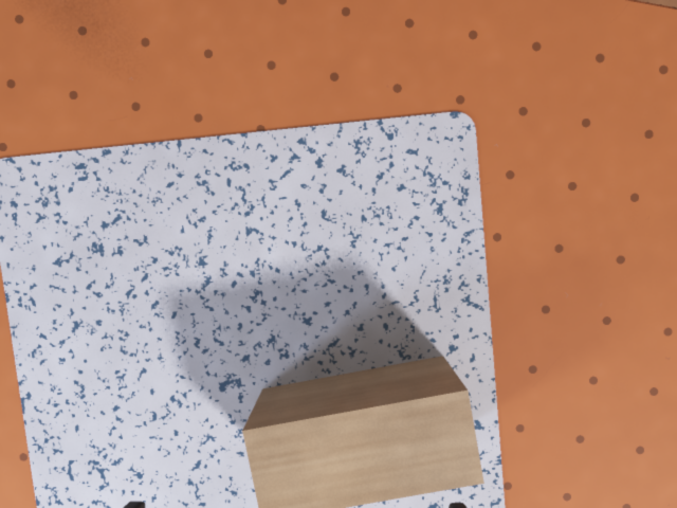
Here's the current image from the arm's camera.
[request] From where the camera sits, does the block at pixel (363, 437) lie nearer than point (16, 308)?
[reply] Yep.
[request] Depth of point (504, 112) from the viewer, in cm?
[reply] 26.6
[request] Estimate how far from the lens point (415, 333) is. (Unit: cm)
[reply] 27.4
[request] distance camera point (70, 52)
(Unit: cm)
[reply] 26.7
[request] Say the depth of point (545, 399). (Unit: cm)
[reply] 27.7
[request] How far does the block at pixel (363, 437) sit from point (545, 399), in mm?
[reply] 119
